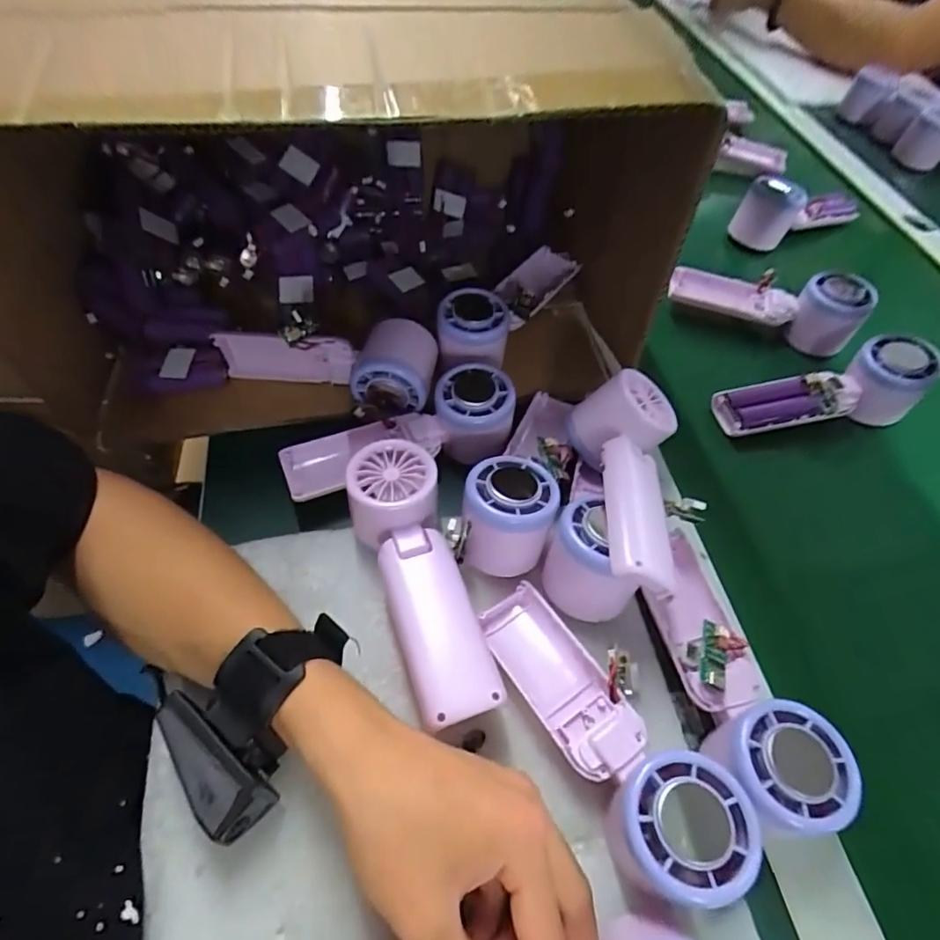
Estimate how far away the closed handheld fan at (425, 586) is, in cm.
31.0
